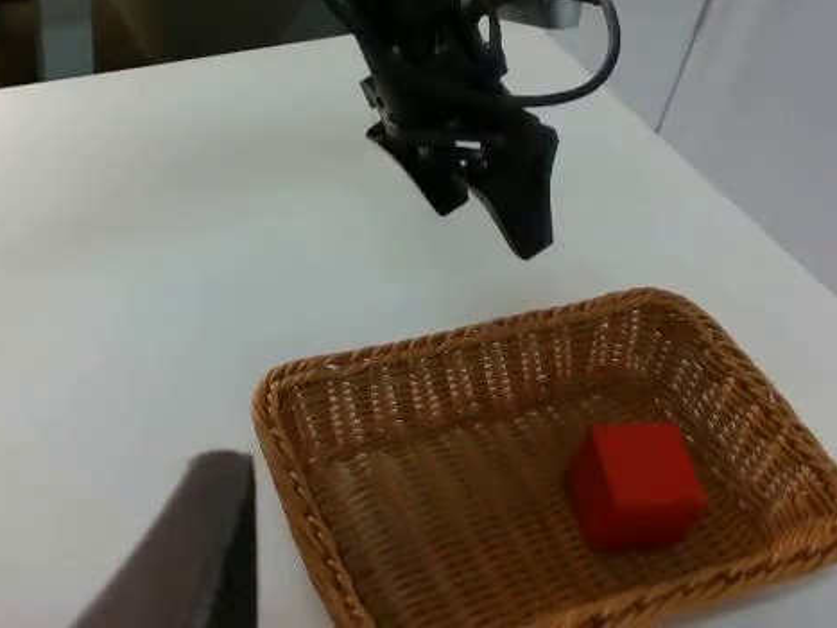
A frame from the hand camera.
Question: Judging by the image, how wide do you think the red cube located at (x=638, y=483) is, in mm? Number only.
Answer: 72

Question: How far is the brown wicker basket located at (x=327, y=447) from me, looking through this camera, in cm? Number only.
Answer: 61.7

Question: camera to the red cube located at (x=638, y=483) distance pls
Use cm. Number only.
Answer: 56.5

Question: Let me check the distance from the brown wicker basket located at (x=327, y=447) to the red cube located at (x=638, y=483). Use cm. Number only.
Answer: 16.7

